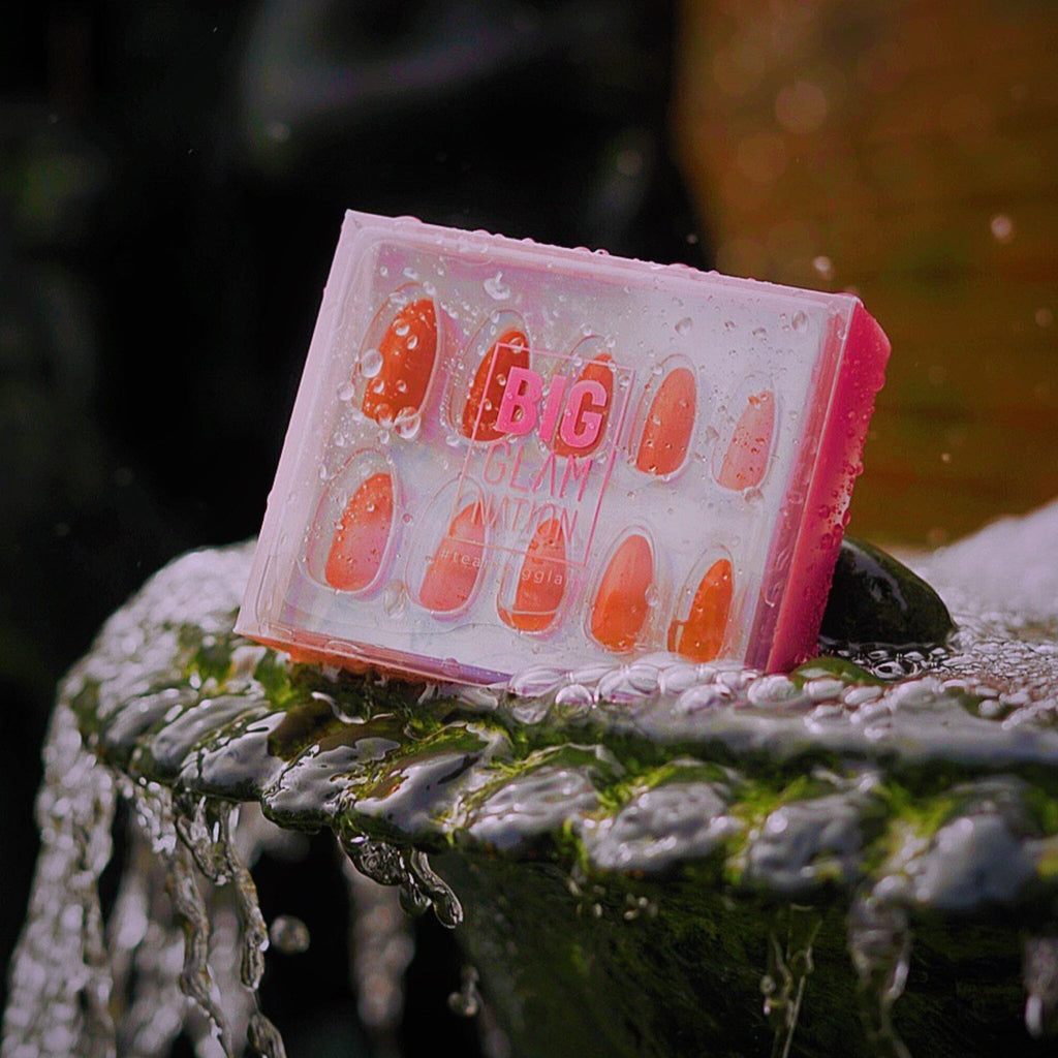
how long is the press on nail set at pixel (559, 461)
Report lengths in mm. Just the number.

112

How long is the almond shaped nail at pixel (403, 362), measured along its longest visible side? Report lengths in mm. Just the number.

25

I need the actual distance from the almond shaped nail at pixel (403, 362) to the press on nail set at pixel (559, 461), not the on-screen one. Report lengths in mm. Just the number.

36

